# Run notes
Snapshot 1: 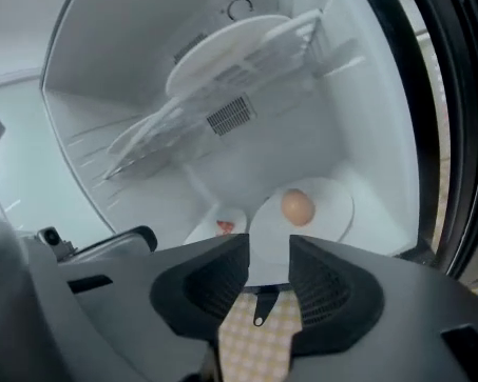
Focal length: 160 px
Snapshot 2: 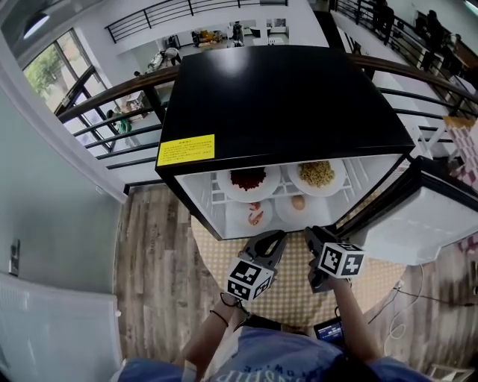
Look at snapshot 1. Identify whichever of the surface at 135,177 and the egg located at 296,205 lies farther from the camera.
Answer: surface at 135,177
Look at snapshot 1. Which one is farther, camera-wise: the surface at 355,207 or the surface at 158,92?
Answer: surface at 158,92
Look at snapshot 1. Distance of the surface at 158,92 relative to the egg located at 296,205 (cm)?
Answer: 36.2
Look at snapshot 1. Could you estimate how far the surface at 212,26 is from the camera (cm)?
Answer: 19.8
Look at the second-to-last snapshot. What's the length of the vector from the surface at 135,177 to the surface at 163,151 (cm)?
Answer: 9.8
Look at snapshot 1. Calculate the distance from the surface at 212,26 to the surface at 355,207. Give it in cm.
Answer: 37.8
